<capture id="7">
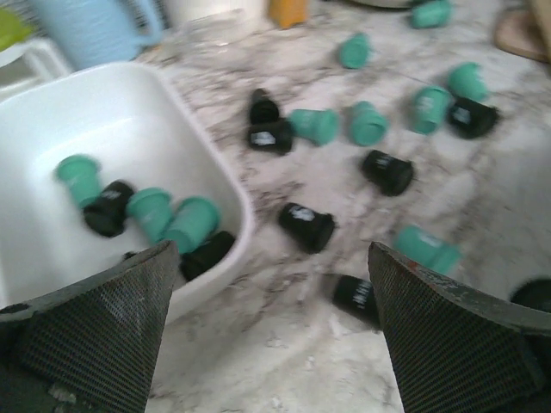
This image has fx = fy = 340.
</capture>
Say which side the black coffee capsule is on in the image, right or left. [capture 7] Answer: right
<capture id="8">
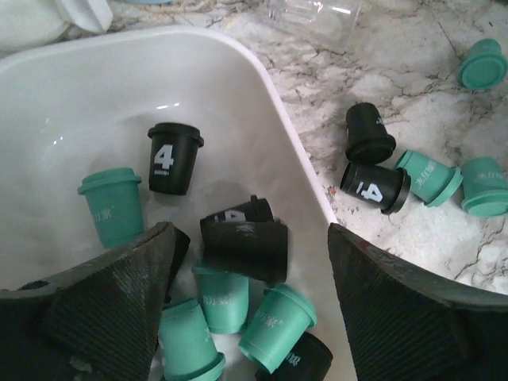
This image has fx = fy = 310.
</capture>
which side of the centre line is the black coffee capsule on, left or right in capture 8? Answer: right
